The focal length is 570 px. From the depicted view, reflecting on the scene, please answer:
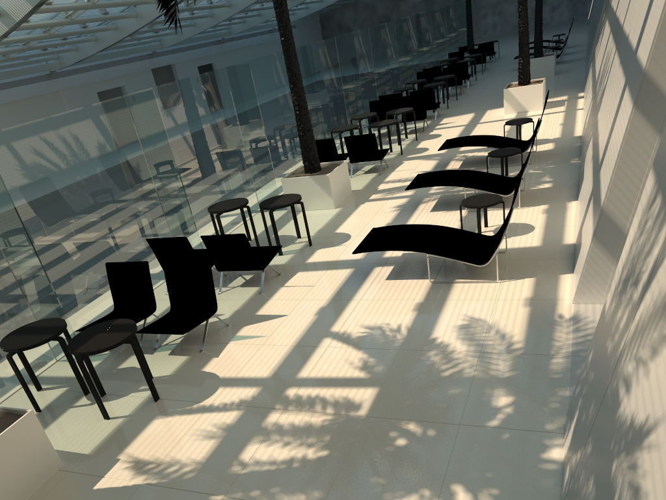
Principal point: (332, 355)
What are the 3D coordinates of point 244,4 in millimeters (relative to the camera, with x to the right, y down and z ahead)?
(-3525, -13914, 22517)

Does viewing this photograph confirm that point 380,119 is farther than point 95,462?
Yes

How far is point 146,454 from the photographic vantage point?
512cm

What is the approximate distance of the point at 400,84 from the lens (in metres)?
19.9

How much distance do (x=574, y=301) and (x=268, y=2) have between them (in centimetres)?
2828

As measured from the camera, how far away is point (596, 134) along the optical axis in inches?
319

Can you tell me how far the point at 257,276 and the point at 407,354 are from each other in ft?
11.3

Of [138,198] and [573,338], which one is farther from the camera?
[138,198]

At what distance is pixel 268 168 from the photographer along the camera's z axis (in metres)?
10.9

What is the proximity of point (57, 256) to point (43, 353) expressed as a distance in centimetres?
122

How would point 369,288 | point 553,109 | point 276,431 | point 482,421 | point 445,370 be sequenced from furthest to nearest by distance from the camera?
1. point 553,109
2. point 369,288
3. point 445,370
4. point 276,431
5. point 482,421

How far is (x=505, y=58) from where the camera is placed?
27.2m

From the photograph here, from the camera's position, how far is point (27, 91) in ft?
64.7

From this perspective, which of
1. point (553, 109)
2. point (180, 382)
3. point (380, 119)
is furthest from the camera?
point (380, 119)

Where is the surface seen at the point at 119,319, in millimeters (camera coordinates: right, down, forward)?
(-2227, -371, 5911)

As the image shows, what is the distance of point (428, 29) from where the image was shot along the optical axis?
21.2 meters

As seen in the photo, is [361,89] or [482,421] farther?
[361,89]

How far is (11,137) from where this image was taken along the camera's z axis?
645cm

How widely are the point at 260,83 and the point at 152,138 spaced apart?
4043 millimetres

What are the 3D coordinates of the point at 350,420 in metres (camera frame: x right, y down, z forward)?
(0.16, 0.57, 5.01)

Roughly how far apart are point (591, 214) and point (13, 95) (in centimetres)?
2021

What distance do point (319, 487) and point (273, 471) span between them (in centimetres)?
47

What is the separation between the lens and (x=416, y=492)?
162 inches
